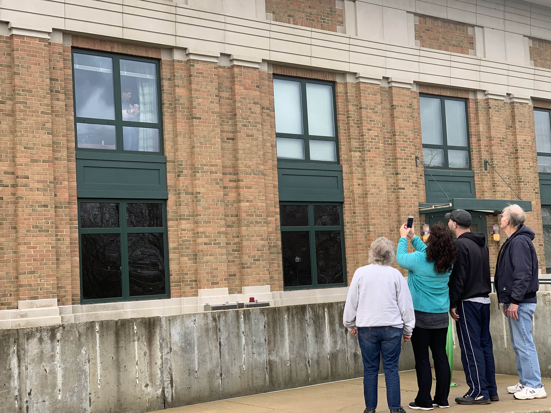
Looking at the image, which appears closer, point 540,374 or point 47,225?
point 540,374

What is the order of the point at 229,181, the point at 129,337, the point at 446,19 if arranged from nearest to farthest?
the point at 129,337
the point at 229,181
the point at 446,19

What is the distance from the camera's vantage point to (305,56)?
1419 cm

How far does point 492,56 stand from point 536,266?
11017 millimetres

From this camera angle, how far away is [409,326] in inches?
252

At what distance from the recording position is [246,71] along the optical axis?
43.8 ft

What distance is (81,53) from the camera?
11906mm

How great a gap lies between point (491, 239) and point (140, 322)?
11421mm

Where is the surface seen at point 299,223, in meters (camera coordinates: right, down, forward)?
(0.54, 0.40, 14.12)

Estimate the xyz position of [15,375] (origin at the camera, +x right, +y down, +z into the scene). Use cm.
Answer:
(-310, 202, 738)

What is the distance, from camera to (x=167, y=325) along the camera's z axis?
854cm

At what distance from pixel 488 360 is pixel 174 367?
4104 mm

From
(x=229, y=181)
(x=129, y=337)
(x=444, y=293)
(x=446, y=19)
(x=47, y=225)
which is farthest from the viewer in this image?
(x=446, y=19)

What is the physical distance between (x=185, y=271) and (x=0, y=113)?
14.7 feet

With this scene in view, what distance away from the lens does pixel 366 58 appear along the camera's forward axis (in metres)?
15.0

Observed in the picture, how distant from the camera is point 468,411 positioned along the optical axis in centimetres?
678

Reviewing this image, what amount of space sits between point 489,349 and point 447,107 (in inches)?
414

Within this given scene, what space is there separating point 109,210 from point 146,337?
4.22 meters

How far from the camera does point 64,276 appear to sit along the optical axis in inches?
436

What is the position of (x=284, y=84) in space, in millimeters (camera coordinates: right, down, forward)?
(203, -2833, 14336)

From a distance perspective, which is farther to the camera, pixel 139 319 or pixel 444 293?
pixel 139 319

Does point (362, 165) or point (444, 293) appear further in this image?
point (362, 165)

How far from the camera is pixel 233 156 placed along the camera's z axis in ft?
43.2
